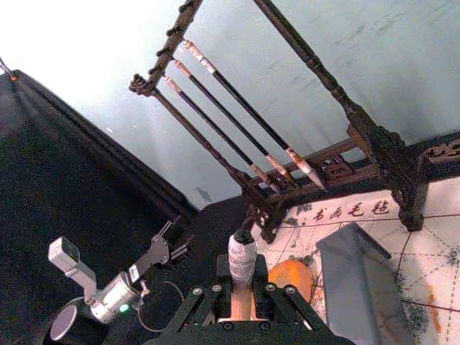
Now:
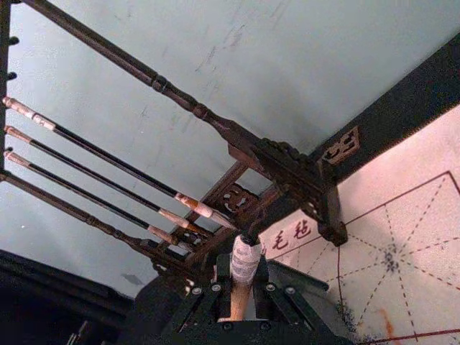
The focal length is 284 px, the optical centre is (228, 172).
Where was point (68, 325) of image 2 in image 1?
[148, 212]
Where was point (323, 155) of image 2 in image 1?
[425, 151]
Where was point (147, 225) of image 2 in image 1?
[251, 162]
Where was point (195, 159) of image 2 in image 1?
[301, 117]
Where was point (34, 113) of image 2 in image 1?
[203, 57]
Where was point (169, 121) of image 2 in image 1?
[291, 79]
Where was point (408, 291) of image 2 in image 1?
[458, 282]
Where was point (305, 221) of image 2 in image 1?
[386, 202]
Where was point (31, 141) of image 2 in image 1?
[190, 75]
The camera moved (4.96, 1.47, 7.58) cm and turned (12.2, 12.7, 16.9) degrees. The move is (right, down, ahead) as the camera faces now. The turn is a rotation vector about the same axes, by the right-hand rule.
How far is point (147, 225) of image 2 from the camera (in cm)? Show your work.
In image 1: (251, 162)
Lens distortion: small
Without the rotation = (251, 162) rotated by (-12.2, -12.7, -16.9) degrees = (193, 226)
Parallax in x = 193 − 147 = 46 px
Pixels from centre = 193 − 228 = -35 px
Depth = (focal length × move right − pixels from centre × move ahead) ÷ parallax = (284 × 4.96 − (-35) × 7.58) ÷ 46 = (1408.64 − (-265.3)) ÷ 46 = 1673.94 ÷ 46 = 36.4 cm
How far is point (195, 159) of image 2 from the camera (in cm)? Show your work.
In image 1: (301, 117)
Lens distortion: small
Without the rotation = (301, 117) rotated by (-12.2, -12.7, -16.9) degrees = (227, 169)
Parallax in x = 227 − 195 = 32 px
Pixels from centre = 227 − 228 = -1 px
Depth = (focal length × move right − pixels from centre × move ahead) ÷ parallax = (284 × 4.96 − (-1) × 7.58) ÷ 32 = (1408.64 − (-7.58)) ÷ 32 = 1416.22 ÷ 32 = 44.3 cm
